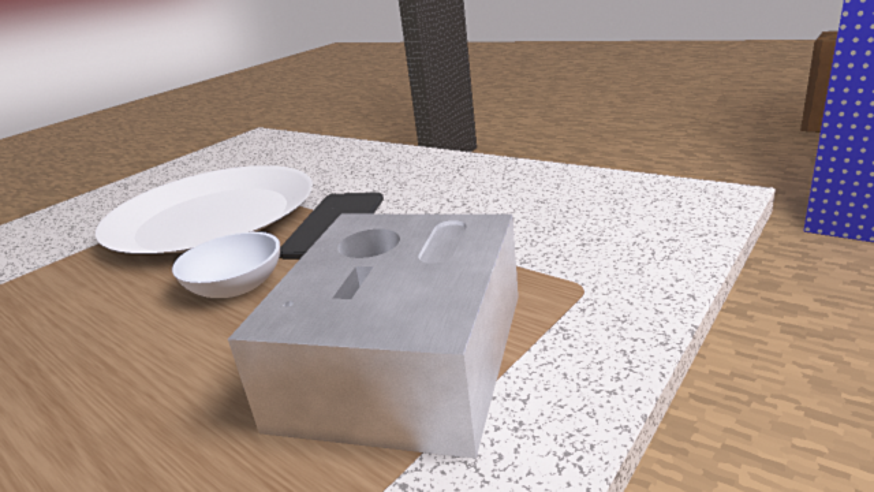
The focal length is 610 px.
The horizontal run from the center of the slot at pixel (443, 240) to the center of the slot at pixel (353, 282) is 0.07 m.
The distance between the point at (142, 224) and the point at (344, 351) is 0.48 m.
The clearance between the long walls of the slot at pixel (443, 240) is 0.02 m.
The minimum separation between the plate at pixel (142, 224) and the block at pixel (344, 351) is 0.15 m.
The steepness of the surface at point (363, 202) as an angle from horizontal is 0°.
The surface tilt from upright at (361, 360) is 0°.
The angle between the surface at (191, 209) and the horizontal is 0°.
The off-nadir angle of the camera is 63°.
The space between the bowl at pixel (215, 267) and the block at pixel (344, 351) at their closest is 0.07 m.
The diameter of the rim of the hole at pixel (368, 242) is 0.04 m.
